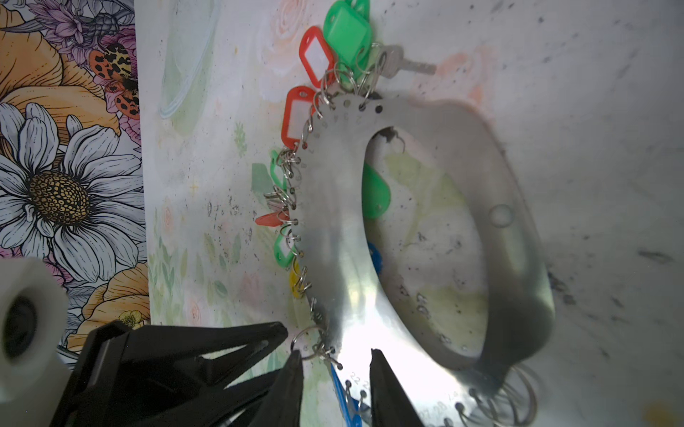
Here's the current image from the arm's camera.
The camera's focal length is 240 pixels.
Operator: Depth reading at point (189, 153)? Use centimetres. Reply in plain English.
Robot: I'd estimate 34.0 centimeters.
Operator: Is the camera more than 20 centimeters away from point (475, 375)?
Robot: nope
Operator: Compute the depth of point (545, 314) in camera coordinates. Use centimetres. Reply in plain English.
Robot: About 9.4 centimeters.
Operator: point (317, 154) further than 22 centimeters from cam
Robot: nope
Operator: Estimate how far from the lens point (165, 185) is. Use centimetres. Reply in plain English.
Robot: Maybe 42.2 centimeters.
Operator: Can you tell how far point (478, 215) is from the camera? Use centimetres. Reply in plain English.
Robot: Roughly 10.8 centimeters.
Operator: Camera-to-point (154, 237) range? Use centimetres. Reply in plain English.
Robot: It's about 49.5 centimeters away.
